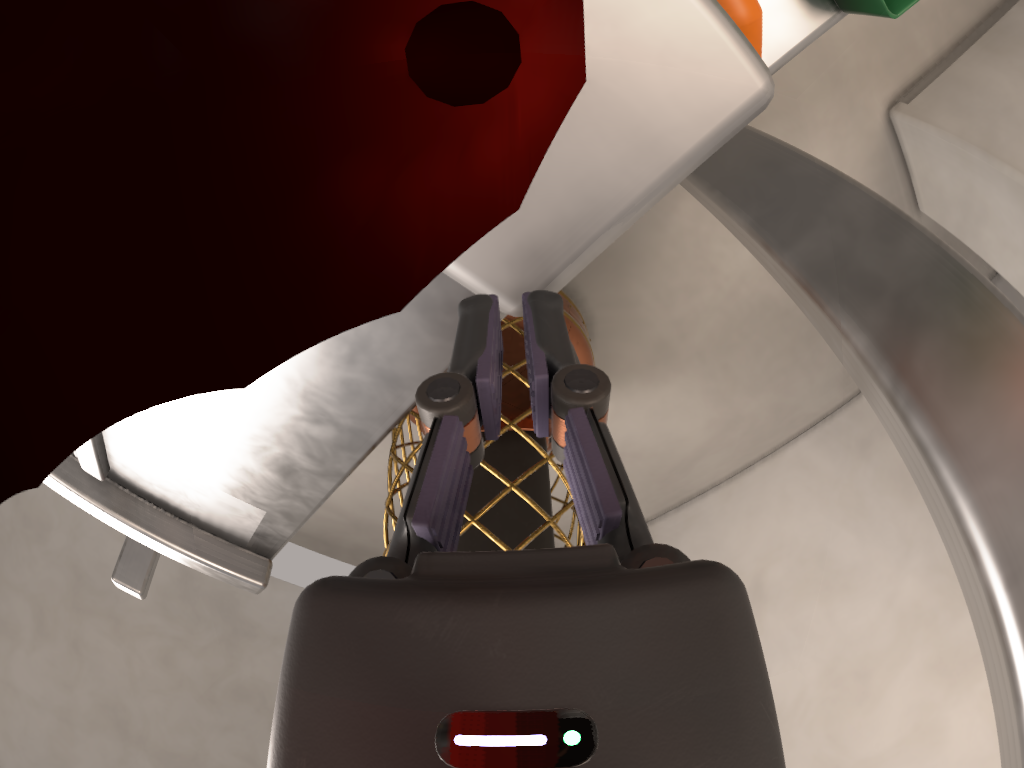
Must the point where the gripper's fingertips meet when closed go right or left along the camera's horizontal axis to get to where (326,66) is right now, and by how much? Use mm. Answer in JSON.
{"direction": "left", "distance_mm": 23}

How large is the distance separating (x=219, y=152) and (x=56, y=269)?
0.66 inches

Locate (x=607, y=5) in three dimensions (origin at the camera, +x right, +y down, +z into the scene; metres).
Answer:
(0.027, -0.105, 0.082)

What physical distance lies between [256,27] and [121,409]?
1.29 inches

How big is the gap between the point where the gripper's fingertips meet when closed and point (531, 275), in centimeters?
2.9

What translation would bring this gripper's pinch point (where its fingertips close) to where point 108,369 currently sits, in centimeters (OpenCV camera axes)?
(-1.8, 1.1, -12.3)

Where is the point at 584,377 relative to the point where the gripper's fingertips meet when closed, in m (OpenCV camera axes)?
(0.017, 0.010, -0.033)

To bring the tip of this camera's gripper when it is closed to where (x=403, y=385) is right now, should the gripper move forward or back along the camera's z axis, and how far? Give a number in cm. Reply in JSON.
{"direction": "forward", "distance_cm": 22.9}

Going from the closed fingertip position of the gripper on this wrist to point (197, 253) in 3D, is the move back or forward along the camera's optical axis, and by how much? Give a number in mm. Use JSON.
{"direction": "back", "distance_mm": 117}

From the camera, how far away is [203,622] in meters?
2.222

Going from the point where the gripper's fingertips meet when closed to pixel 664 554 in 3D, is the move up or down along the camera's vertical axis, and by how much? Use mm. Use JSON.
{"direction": "down", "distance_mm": 42}

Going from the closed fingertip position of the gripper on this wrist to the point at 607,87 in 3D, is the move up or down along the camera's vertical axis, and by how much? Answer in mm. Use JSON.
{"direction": "up", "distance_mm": 75}

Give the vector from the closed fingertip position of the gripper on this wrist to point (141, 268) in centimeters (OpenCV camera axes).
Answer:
(-2.0, 0.6, -12.0)

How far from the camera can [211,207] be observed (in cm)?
2.1

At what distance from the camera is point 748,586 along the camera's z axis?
4.753 feet

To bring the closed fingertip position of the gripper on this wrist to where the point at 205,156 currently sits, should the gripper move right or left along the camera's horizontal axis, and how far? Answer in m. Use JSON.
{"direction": "left", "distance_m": 0.022}

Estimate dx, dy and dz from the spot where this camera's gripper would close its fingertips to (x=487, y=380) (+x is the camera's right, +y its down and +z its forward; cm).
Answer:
(-0.7, 1.1, -2.9)

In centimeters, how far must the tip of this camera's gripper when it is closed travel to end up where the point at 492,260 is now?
3.2

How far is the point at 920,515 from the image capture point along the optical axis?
978mm
